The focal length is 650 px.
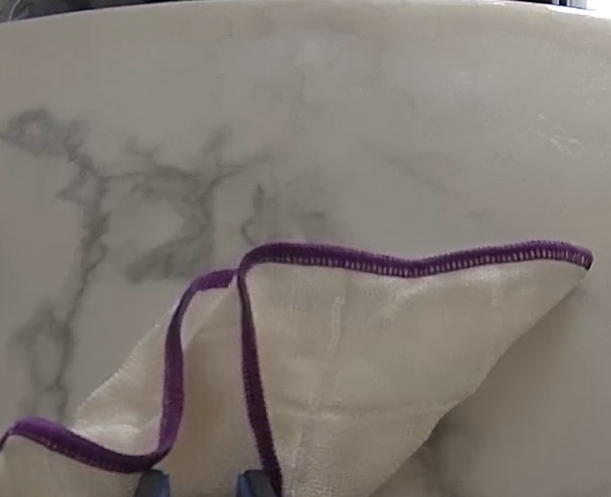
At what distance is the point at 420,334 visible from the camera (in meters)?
0.18

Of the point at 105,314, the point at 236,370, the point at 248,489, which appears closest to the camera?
the point at 248,489

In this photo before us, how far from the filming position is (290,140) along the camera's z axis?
0.29m

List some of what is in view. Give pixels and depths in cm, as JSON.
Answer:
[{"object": "towel", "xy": [328, 354], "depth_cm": 16.9}]

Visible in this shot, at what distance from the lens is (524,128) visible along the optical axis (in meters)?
0.26

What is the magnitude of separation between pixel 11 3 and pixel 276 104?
0.68 meters

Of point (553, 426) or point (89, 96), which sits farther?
point (89, 96)

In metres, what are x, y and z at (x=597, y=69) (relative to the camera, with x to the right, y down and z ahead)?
(0.140, -0.087, 0.283)

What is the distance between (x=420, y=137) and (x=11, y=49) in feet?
1.07

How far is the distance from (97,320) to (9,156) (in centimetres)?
14.8

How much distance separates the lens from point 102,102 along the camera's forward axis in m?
0.34

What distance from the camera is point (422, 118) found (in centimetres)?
27.9

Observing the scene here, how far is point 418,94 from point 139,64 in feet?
0.56

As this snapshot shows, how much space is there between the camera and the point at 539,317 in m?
0.19

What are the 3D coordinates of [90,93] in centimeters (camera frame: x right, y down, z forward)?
(-12.0, -9.1, 35.5)

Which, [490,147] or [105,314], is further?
[490,147]

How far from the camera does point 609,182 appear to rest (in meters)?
0.23

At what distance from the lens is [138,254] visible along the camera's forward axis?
10.08 inches
